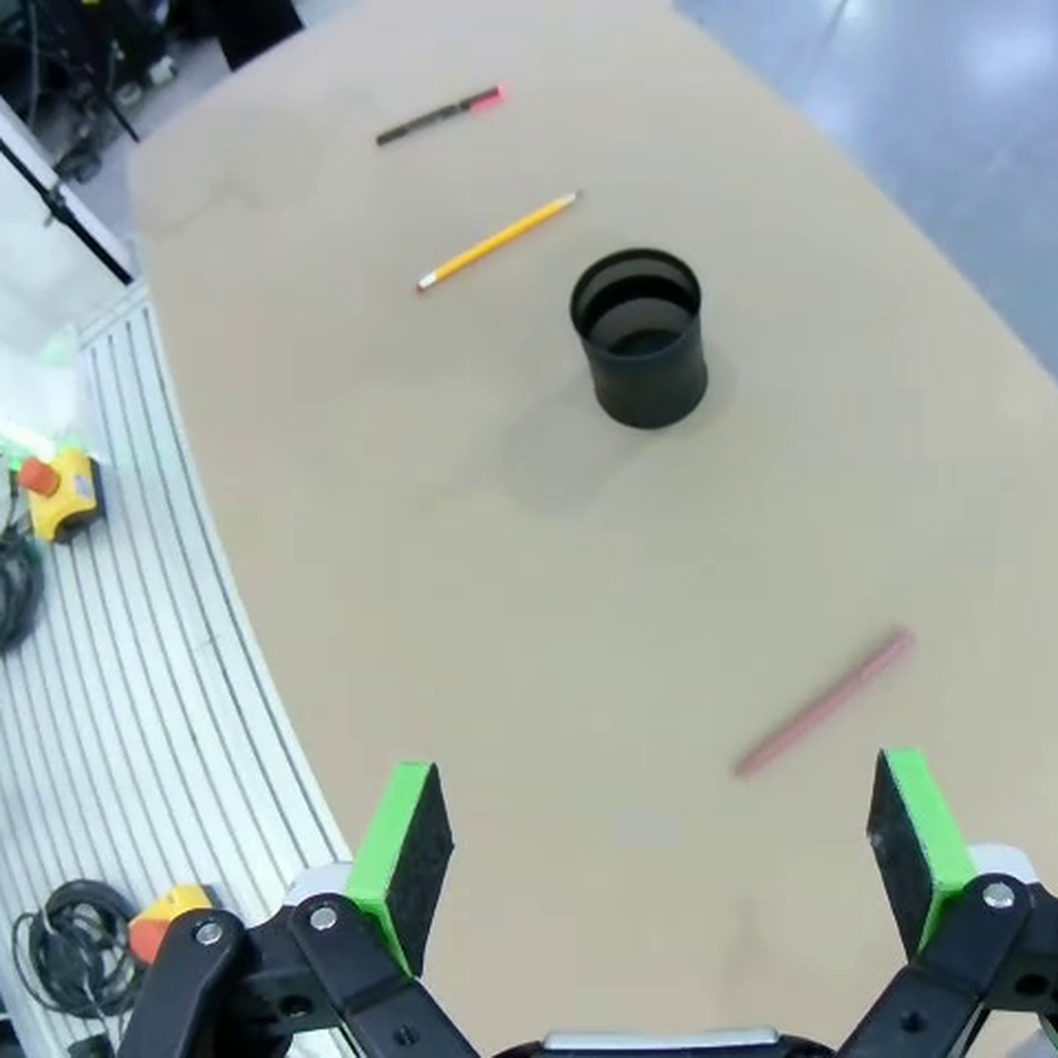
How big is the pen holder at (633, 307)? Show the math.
True size: about 12.2 cm
Edges: (631, 249), (645, 427)
Size in pixels = sqrt((645 - 631)^2 + (427 - 249)^2) = 179 px
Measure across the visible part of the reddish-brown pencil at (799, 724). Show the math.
True size: about 14.2 cm
Edges: (737, 775), (913, 635)
Size in pixels = sqrt((913 - 737)^2 + (775 - 635)^2) = 225 px
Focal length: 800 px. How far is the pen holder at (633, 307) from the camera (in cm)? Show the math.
Depth = focal length * true size / size in pixels = 800 * 12.2 / 179 = 54.5 cm
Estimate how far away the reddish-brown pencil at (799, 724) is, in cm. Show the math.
Depth = focal length * true size / size in pixels = 800 * 14.2 / 225 = 50.5 cm
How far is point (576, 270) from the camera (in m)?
0.604
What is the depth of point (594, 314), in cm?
51.5
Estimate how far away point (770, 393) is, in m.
0.554
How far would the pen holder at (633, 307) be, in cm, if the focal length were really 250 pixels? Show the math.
Depth = focal length * true size / size in pixels = 250 * 12.2 / 179 = 17.0 cm
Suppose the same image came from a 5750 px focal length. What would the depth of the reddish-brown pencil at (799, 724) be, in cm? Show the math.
Depth = focal length * true size / size in pixels = 5750 * 14.2 / 225 = 362.9 cm
